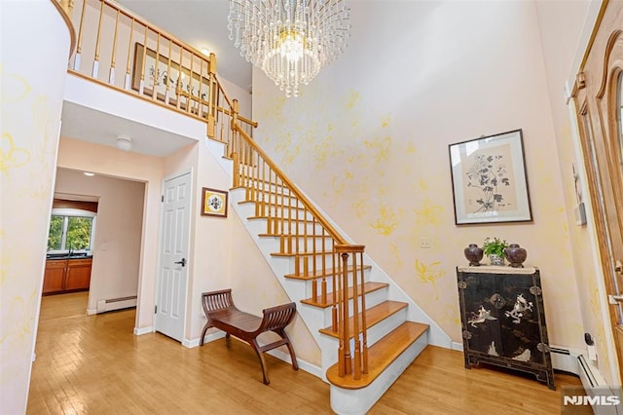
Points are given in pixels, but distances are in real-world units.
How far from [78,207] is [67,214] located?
737 mm

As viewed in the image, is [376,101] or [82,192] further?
[82,192]

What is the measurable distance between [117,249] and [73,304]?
5.49 feet

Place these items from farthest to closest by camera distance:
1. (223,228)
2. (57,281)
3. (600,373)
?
(57,281)
(223,228)
(600,373)

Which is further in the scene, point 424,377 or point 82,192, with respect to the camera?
point 82,192

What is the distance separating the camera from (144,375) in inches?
91.4

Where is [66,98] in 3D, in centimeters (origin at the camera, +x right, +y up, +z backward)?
(-215, 95, -232)

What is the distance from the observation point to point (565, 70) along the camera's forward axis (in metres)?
1.90

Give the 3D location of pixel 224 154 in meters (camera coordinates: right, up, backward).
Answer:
(-1.19, 0.73, -3.62)

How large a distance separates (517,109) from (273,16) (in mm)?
2599

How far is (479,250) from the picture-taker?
2.46 meters

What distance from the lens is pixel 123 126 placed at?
111 inches

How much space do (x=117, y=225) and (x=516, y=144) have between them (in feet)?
19.9

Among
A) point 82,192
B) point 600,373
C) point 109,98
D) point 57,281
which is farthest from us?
point 57,281

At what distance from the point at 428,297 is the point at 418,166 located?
1.51 m

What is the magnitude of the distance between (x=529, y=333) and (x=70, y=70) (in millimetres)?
4476

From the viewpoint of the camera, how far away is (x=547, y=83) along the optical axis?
2.43 meters

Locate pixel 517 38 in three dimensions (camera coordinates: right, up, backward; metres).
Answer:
(2.05, 1.68, -2.63)

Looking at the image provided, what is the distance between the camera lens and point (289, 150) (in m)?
4.54

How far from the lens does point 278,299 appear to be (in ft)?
8.92

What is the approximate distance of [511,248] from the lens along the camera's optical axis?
7.57 feet

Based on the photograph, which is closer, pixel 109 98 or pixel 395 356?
pixel 395 356

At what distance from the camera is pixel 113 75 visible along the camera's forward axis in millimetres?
2652
